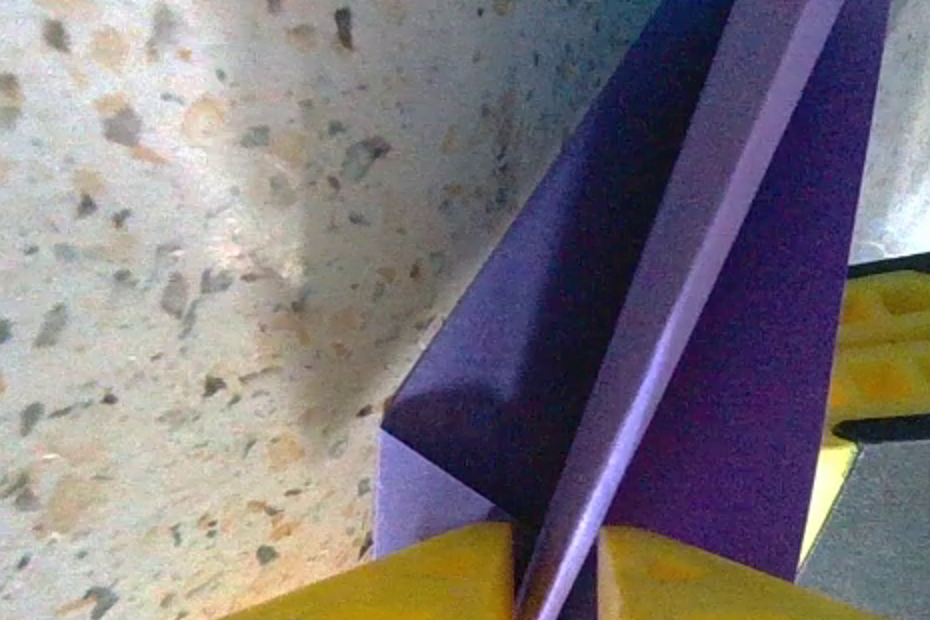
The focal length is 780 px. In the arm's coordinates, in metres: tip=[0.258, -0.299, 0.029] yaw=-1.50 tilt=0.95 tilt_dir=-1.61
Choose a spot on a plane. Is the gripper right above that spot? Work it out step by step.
Plane: pixel (705, 263)
Spot straight below the gripper: (554, 567)
Gap right in the picture ≈ 0.007 m
Gap up in the picture ≈ 0.043 m
Picture right, in the arm's axes = (cos(yaw), sin(yaw)) = (cos(-1.50), sin(-1.50)) = (0.071, -0.997)
Picture up, in the arm's axes = (-sin(yaw), cos(yaw)) = (0.997, 0.071)
Move = gap right × picture right + gap up × picture up = 0.007 × (0.071, -0.997) + 0.043 × (0.997, 0.071) = (0.043, -0.004) m
New position = tip + move = (0.258, -0.299) + (0.043, -0.004) = (0.301, -0.303) m
Distance to move = √(0.043² + (-0.004)²) = 0.043 m
Lined up (within 0.02 m)? 0.043 ≥ 0.02, so no
